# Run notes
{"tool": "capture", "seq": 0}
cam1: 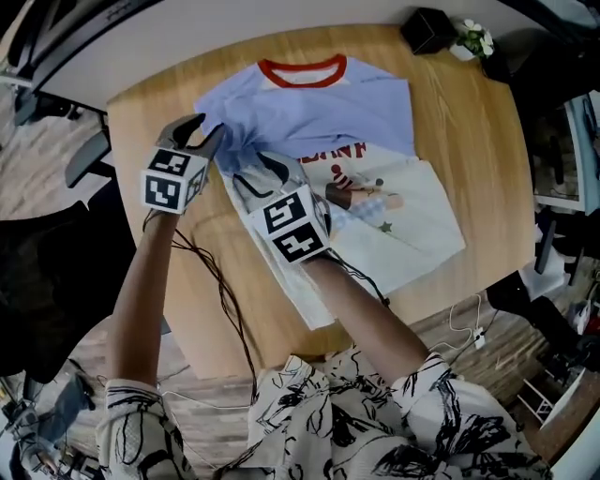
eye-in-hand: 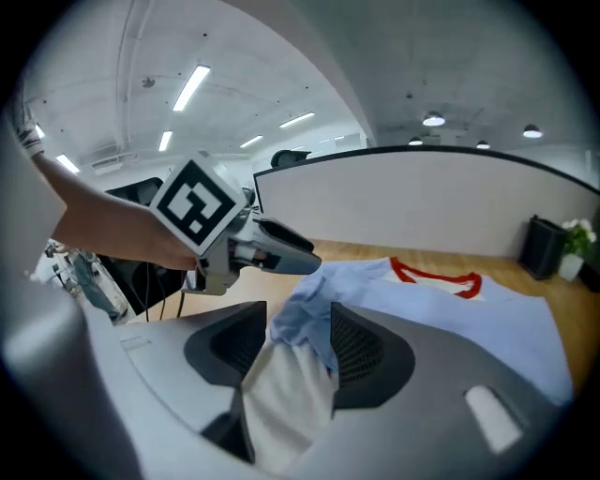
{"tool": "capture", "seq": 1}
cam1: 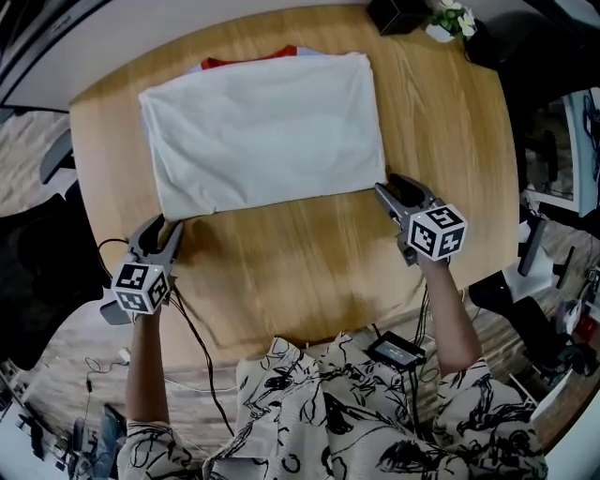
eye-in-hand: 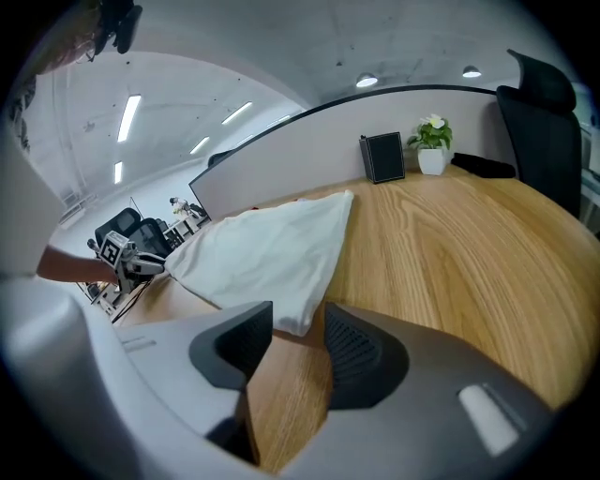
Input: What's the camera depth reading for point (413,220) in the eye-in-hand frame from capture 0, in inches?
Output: It's 11.3 inches away.
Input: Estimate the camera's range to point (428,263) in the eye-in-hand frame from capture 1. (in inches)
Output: Roughly 4.4 inches from the viewpoint.
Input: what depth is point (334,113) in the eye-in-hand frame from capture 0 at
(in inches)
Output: The depth is 143.5 inches.
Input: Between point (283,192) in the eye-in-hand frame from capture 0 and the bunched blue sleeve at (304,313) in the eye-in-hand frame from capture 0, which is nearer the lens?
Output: The bunched blue sleeve at (304,313) in the eye-in-hand frame from capture 0 is closer to the camera.
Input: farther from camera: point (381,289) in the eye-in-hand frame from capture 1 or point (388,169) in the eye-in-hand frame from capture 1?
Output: Point (388,169) in the eye-in-hand frame from capture 1, by depth.
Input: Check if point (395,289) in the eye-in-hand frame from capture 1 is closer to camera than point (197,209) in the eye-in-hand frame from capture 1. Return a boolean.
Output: True
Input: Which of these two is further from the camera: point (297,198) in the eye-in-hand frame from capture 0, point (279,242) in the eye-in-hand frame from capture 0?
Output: Point (297,198) in the eye-in-hand frame from capture 0, it's more distant.
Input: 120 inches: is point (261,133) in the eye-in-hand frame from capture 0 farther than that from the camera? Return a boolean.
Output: True
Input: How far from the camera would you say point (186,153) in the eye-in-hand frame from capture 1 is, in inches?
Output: The depth is 174.2 inches.
